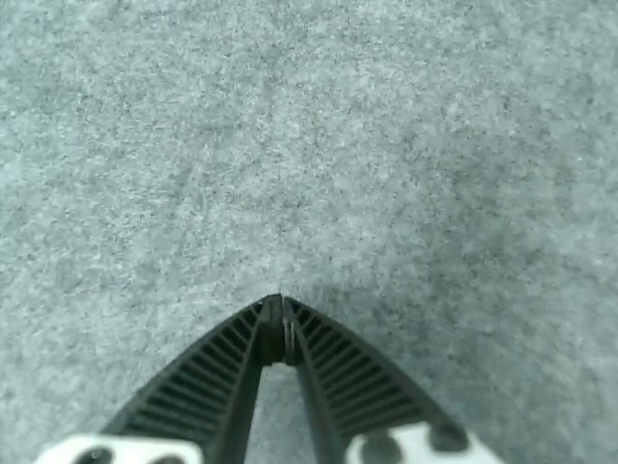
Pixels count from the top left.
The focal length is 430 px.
The spot at (82, 362) is how far from the camera? Tell me briefly.
Estimated at 14.7 cm.
The spot at (458, 99) vs the spot at (96, 323): is the first one farther from the camera? (yes/no)
Yes.
How far does the camera sit from the spot at (547, 271)? Tell me briefly.
Roughly 15.9 cm.
Compute the norm of the vector from the spot at (319, 154) to the spot at (68, 36). Tell me briefly.
Approximately 11.8 cm.
please estimate depth for the spot at (319, 154)
Tell me briefly.
The camera is 17.0 cm from the spot at (319, 154).
Estimate the camera's range to the spot at (68, 36). Tell me briefly.
Somewhere near 18.3 cm.
how far away is the spot at (547, 271) from the spot at (458, 99)
Tell me briefly.
That's roughly 7.5 cm.
